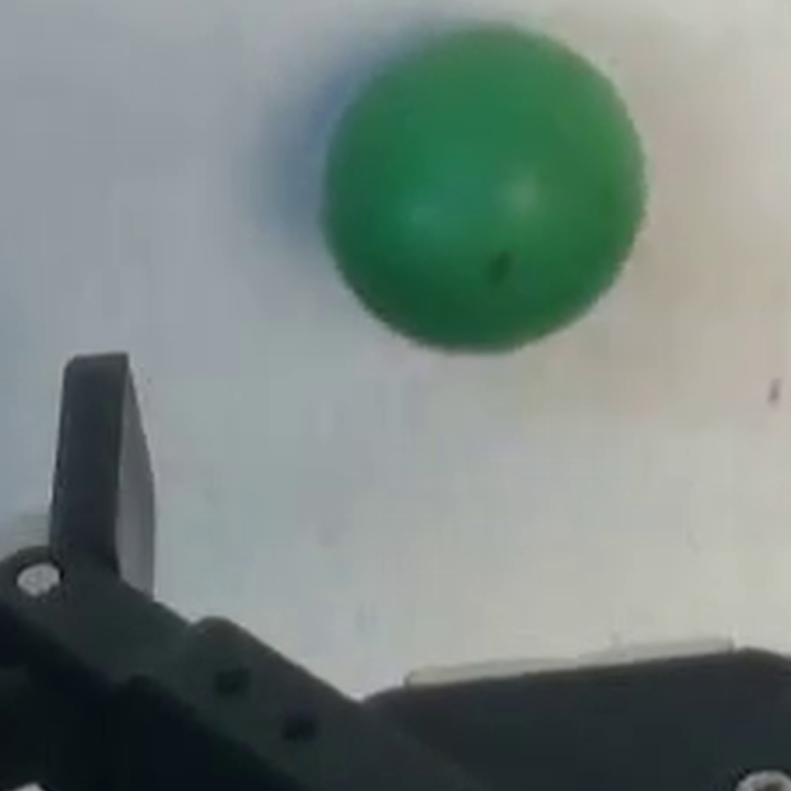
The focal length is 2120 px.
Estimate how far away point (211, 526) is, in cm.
36.5
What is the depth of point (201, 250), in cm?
32.9
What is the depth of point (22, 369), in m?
0.34
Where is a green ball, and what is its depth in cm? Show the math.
Pixel: (484, 183)
Edge pixels: (365, 306), (600, 71)
Apparent size = sqrt((600 - 365)**2 + (306 - 71)**2) = 332 px
Actual size ~ 4.4 cm
Depth = focal length * actual size / apparent size = 2120 * 4.4 / 332 = 28.1 cm
